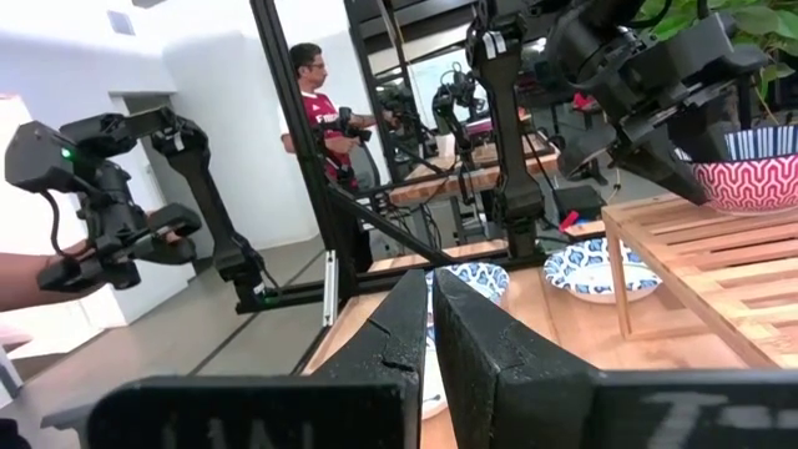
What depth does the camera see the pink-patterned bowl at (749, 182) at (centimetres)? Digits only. 31.1
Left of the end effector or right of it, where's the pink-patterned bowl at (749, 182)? right
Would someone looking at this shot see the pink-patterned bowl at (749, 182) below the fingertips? no
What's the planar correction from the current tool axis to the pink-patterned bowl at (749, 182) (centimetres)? right: 26.1, down: 2.3
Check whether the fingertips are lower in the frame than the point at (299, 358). no
